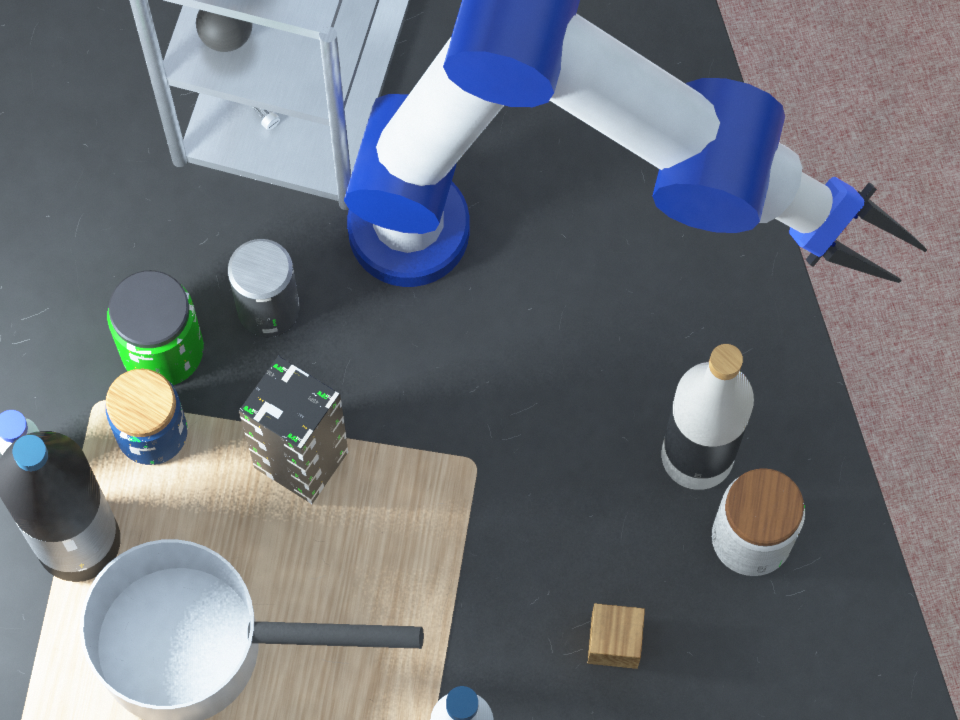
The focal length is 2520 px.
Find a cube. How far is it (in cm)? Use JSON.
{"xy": [616, 636], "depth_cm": 251.2}
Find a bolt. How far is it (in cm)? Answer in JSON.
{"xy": [267, 118], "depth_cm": 271.4}
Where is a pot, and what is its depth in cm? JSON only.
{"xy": [191, 631], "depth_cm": 255.6}
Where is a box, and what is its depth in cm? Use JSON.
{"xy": [295, 429], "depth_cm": 243.0}
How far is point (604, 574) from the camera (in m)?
2.58
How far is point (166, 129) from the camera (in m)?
2.64
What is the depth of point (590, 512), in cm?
260.7
